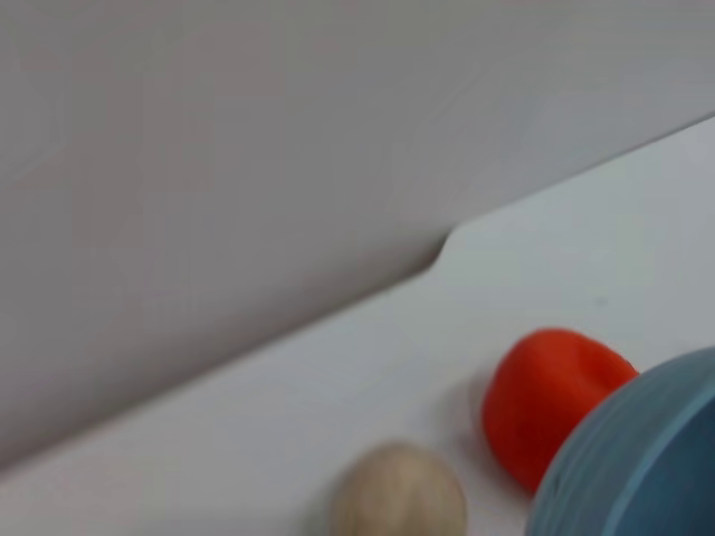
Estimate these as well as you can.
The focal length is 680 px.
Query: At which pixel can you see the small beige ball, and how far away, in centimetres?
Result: (x=400, y=498), 28.3 cm
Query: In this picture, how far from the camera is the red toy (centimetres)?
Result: 31.4
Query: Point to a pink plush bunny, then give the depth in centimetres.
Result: No pink plush bunny visible
